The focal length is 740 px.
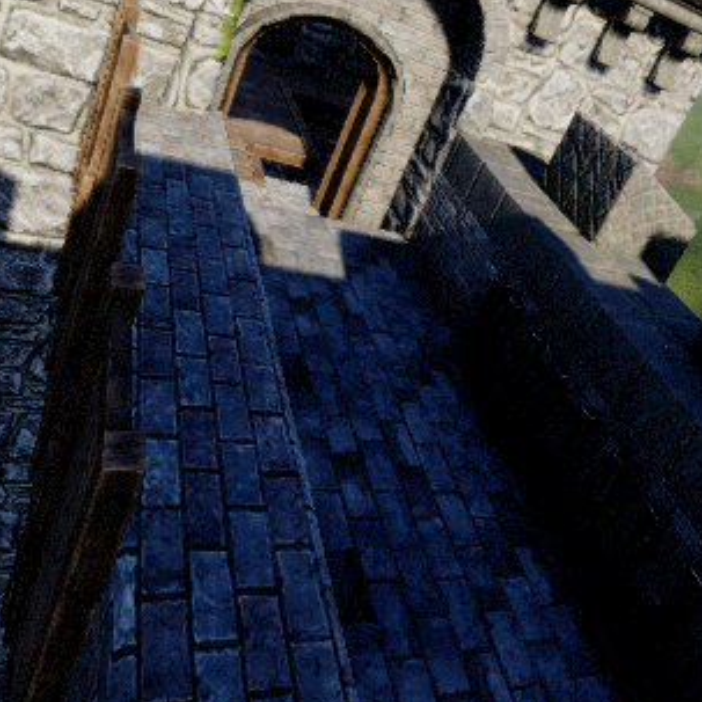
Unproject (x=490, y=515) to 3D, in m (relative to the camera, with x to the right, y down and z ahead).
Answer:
(1.17, 1.29, 6.26)

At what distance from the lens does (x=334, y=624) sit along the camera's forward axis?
3781mm

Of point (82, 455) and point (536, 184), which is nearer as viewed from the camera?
point (82, 455)

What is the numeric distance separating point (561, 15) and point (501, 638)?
6626 mm

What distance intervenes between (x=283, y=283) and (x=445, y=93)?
3.38 m

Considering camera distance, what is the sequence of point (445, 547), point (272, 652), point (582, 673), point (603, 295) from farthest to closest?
point (603, 295) → point (445, 547) → point (582, 673) → point (272, 652)

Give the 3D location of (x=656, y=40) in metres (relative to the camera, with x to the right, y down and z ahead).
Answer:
(3.97, -4.03, 8.62)

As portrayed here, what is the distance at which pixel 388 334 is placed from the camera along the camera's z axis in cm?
786

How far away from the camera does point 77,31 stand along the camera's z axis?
24.2 feet

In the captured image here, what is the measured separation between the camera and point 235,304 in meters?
5.50

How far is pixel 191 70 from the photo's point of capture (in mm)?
7619

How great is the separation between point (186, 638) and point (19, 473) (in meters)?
8.12

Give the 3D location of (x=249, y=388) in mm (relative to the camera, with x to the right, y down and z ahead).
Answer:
(-580, 183, 4861)

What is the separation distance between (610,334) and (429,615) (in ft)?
8.23

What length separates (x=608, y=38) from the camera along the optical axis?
834 cm

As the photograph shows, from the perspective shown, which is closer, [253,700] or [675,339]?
[253,700]

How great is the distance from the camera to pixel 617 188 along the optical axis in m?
6.89

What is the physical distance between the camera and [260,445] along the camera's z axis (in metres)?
4.51

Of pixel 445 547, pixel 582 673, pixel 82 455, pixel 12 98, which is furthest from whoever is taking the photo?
pixel 12 98

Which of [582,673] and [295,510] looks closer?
[295,510]

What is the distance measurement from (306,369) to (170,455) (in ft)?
9.23

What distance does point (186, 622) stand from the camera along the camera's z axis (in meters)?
3.58

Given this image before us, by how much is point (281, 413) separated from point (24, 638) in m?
1.58
